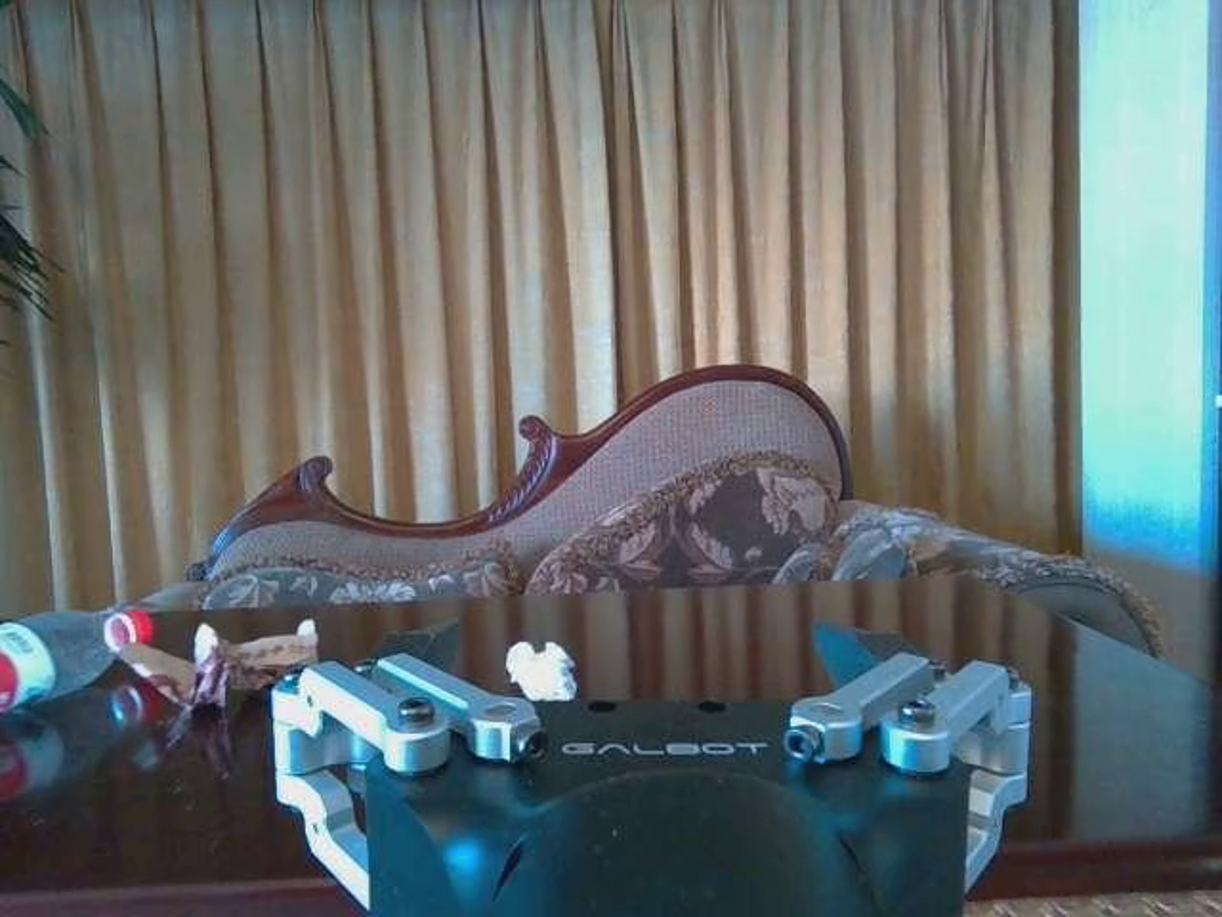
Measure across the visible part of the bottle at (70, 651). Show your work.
Real size ≈ 5.4 cm
Opposite edges: (59, 612), (81, 685)
Size in pixels = √((81 − 59)² + (685 − 612)²) = 76 px
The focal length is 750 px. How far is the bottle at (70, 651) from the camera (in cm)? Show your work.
Distance = focal length × real size / size in pixels = 750 × 5.4 / 76 = 53.3 cm
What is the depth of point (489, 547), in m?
1.759
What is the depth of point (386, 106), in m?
2.366
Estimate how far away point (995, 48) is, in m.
2.430
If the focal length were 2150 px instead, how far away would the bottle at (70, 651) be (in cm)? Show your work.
Distance = focal length × real size / size in pixels = 2150 × 5.4 / 76 = 152.8 cm
